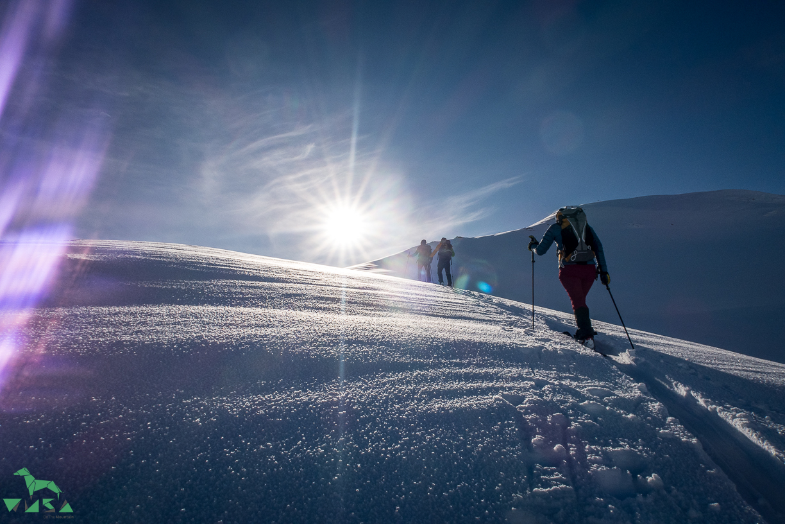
From the lens, the blue jacket located at (560, 244) is about 4.2m away.
The distance between the camera and the backpack located at (579, 234) comes out to 4.0m.
The depth of the skier climbing located at (575, 263) is 4.0m.
